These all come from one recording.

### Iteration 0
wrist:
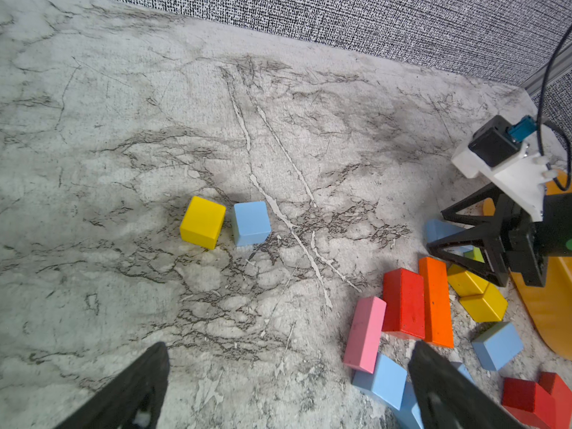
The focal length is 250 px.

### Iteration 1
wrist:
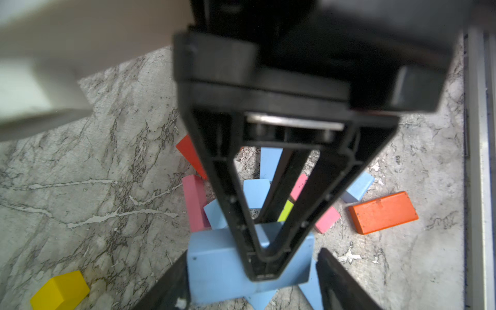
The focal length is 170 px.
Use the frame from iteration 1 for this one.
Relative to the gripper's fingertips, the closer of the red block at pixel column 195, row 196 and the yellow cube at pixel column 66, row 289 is the red block.
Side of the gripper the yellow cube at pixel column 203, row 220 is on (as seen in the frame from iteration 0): left
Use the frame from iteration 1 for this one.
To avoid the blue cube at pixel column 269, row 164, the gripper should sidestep left.
